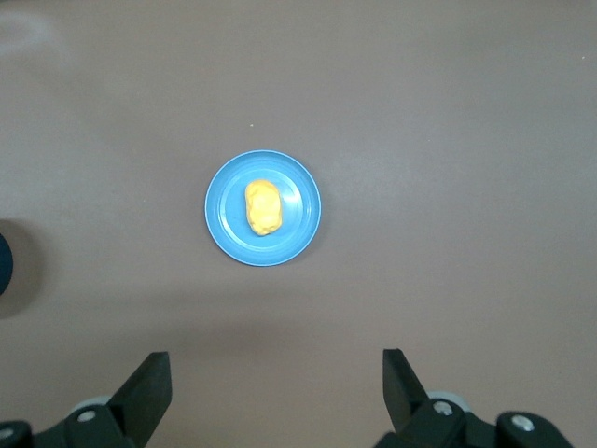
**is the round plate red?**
no, it's blue

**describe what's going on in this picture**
a plate with a single lumpy yellow item on it sits on a plain grayish-brown surface. two dark gripper fingers reach in from the bottom corners, and part of a dark blue object shows at the left edge.

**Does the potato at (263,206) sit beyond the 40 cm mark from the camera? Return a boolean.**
True

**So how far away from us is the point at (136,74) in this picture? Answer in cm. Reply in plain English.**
Looks like 63.4 cm.

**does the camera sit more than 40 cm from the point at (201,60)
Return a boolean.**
True

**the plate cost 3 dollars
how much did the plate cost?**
the plate cost 3 dollars.

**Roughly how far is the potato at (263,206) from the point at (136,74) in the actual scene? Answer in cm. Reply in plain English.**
They're about 33.3 cm apart.

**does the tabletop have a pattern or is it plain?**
plain, with a slight sheen

